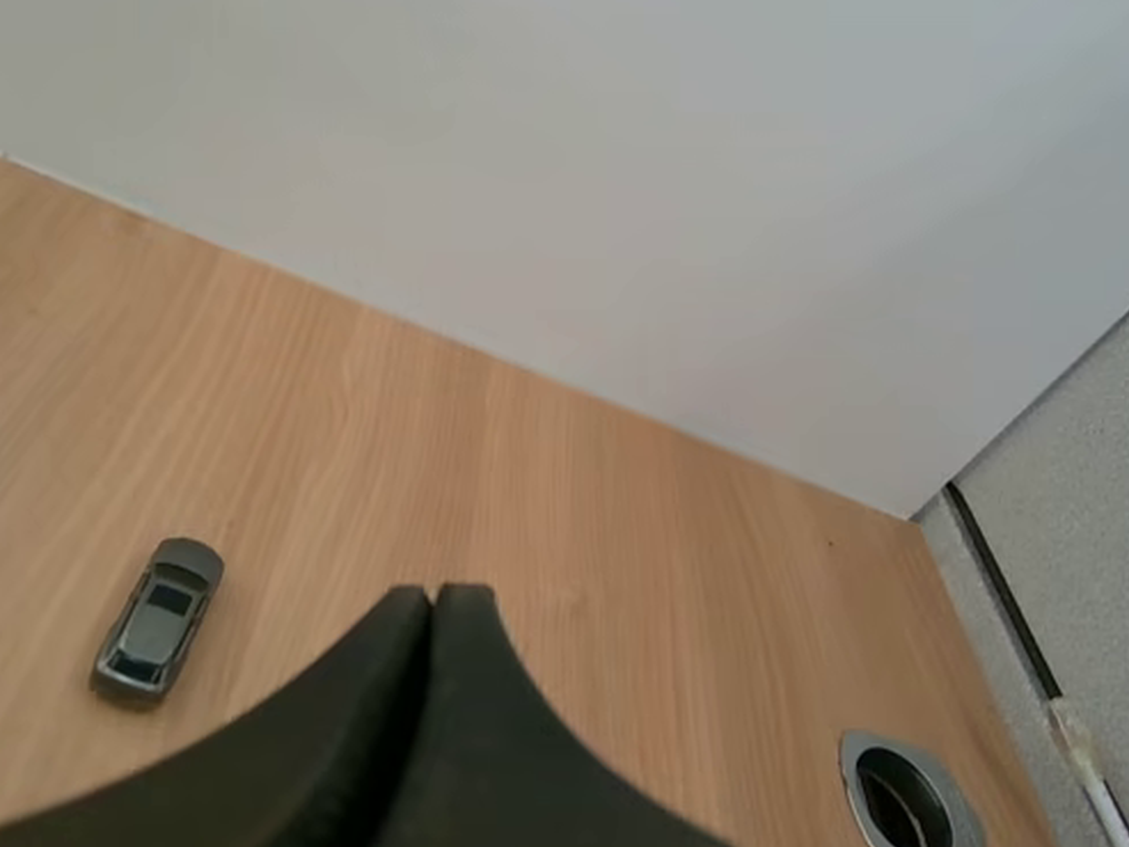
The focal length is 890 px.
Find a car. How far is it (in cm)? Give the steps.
Pixel: (145, 653)
Edges: (119, 702), (199, 542)
Size in the image = sqrt((199 - 119)^2 + (702 - 542)^2) = 179 px
Real size ≈ 6.4 cm
Distance from the camera = focal length * real size / size in the image = 890 * 6.4 / 179 = 31.8 cm
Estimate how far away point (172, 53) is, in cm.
43.3
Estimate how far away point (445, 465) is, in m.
0.451
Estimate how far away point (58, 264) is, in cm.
42.9
